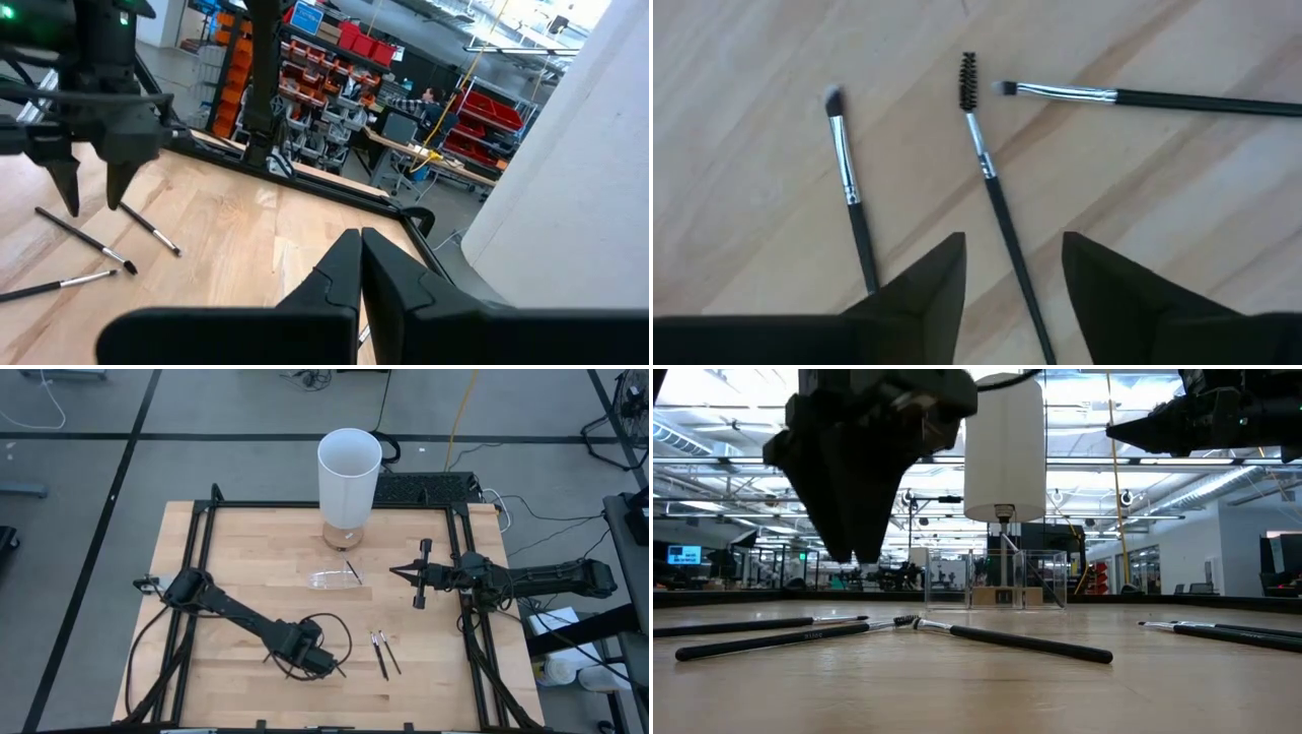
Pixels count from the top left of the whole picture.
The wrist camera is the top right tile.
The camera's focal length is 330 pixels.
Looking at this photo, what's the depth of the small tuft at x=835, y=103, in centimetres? 14.9 centimetres
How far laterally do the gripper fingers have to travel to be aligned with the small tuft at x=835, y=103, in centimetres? Left: 7.6 centimetres
